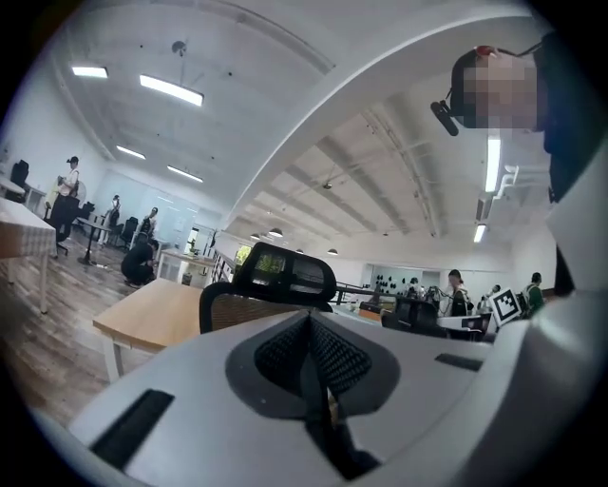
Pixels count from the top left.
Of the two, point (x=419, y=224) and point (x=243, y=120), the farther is point (x=419, y=224).
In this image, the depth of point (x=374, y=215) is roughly 532 centimetres.
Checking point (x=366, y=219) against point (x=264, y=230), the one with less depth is point (x=366, y=219).
